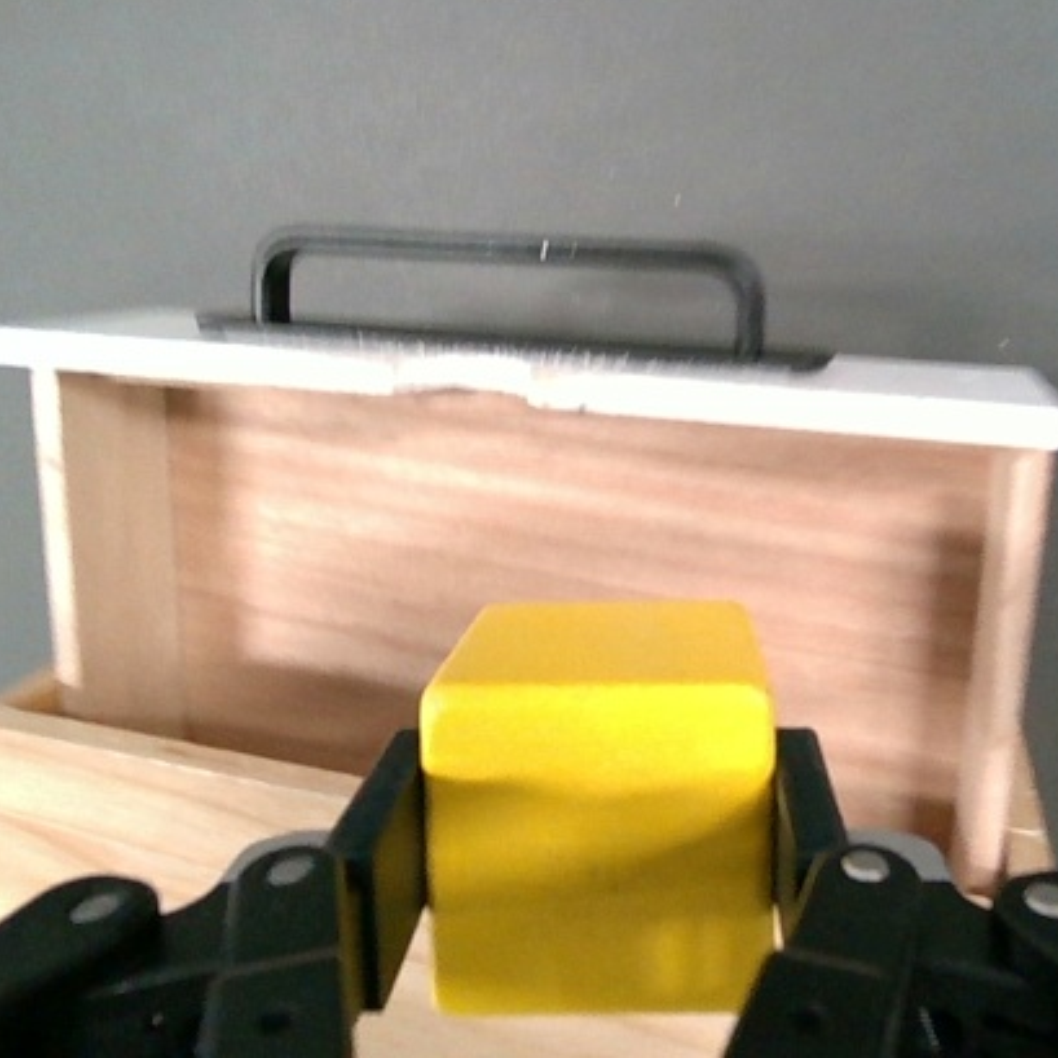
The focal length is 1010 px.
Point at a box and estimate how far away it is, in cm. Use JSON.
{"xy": [288, 516], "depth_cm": 37.9}
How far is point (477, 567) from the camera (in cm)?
37.0
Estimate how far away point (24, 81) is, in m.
0.482
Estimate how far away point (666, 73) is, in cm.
42.1
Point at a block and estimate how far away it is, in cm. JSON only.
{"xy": [598, 735], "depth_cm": 14.1}
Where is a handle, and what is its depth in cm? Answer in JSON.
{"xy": [748, 334], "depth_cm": 33.5}
